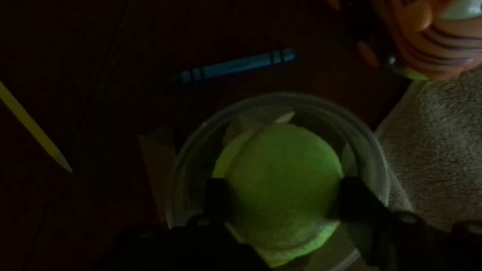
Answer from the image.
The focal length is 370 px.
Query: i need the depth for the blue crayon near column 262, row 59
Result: 0.241 meters.
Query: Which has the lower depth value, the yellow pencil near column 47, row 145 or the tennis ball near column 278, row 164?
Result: The tennis ball.
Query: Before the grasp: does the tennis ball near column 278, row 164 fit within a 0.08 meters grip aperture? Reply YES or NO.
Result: YES.
